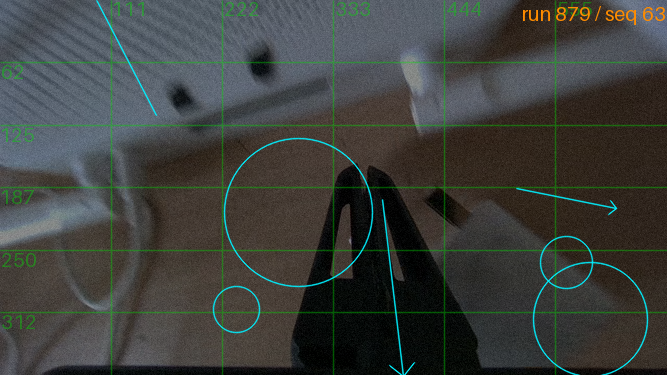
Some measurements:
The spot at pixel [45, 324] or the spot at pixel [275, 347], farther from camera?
spot at pixel [45, 324]
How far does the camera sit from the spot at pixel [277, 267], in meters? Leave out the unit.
0.168
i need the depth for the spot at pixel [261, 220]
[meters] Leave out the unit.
0.170
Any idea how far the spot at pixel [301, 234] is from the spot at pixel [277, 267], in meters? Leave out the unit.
0.021
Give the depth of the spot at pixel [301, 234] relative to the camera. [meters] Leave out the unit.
0.166
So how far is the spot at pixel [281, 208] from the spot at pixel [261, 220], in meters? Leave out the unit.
0.012
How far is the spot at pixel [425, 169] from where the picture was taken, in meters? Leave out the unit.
0.157
